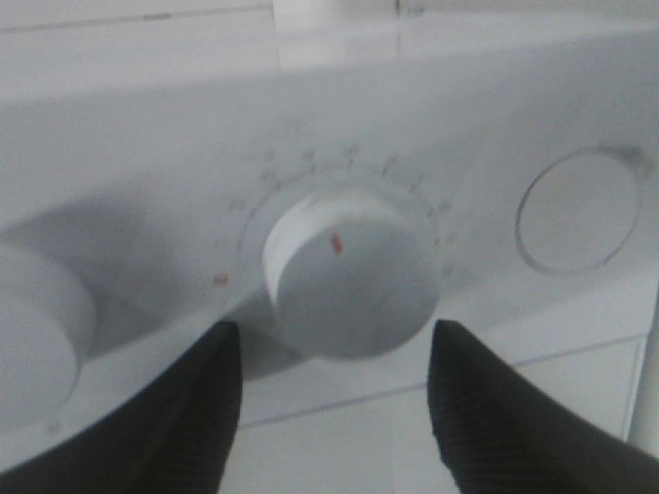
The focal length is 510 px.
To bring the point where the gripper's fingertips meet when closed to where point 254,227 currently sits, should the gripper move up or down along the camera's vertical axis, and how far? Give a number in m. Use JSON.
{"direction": "up", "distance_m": 0.031}

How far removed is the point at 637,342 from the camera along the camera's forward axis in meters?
0.152

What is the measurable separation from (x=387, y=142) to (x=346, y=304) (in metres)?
0.036

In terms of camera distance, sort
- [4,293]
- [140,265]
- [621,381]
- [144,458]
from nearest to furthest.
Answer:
[144,458]
[4,293]
[140,265]
[621,381]

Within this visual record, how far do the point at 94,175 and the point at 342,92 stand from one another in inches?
2.05

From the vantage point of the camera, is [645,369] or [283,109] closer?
[283,109]

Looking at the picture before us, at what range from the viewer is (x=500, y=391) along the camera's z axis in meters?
0.087

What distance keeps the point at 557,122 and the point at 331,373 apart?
0.082 m

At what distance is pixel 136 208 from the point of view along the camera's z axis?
0.347 feet

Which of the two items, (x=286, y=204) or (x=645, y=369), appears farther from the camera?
(x=645, y=369)

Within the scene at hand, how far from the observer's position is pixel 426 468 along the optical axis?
15.5cm

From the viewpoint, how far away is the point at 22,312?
0.092 m

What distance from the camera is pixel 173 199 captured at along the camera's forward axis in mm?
107

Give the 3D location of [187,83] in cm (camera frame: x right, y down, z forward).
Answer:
(-2.7, -2.8, 10.0)

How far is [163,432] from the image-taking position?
73 millimetres

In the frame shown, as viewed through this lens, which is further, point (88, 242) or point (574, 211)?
point (574, 211)

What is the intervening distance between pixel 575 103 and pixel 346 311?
70mm

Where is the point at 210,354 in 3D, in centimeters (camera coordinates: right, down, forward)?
(-2.3, 2.4, 9.8)

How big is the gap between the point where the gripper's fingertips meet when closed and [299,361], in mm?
12

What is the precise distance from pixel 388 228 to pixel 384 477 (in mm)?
90

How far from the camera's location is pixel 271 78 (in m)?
0.102

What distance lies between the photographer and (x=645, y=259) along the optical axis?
14.0 centimetres

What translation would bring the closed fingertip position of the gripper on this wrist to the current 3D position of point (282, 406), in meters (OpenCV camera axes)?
(-0.012, 0.015, 0.014)

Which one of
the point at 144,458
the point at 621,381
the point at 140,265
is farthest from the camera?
the point at 621,381

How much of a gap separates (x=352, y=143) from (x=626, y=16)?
0.365 feet

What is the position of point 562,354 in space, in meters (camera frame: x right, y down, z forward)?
(0.066, 0.036, 0.148)

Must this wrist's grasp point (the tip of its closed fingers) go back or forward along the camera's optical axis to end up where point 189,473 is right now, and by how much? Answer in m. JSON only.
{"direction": "back", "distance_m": 0.040}
